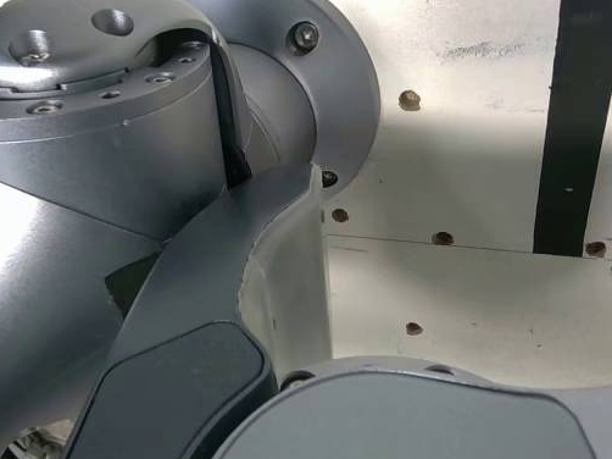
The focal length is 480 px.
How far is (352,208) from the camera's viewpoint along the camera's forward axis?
0.769 ft

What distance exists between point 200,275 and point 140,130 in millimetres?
33

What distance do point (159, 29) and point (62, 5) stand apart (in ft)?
0.07

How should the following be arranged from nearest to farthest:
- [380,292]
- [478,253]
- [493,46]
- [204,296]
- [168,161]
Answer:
[204,296] < [168,161] < [493,46] < [478,253] < [380,292]

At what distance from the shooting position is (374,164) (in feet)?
0.71

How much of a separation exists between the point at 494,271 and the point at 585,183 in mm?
60

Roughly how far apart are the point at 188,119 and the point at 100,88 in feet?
0.06

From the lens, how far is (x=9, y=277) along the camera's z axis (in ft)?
0.33

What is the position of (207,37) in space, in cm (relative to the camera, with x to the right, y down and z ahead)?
(-2.3, -4.5, 11.1)

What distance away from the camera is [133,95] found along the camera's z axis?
0.09m

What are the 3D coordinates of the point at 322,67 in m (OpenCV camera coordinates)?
(0.006, -0.062, 0.180)

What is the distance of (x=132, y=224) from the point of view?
105 millimetres

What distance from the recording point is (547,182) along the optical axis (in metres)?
0.19

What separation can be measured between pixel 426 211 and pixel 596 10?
4.05 inches

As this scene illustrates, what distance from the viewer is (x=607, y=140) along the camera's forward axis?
0.17 meters

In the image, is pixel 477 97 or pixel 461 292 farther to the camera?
pixel 461 292

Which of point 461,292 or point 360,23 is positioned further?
point 461,292

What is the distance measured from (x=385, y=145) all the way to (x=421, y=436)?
16.7 centimetres

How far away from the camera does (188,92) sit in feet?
0.33

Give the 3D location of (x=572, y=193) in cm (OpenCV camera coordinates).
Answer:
(11.0, -1.5, 19.2)

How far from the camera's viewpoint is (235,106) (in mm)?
124

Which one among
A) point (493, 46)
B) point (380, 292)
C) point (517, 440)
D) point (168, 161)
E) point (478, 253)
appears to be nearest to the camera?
point (517, 440)

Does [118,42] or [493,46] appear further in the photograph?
[493,46]
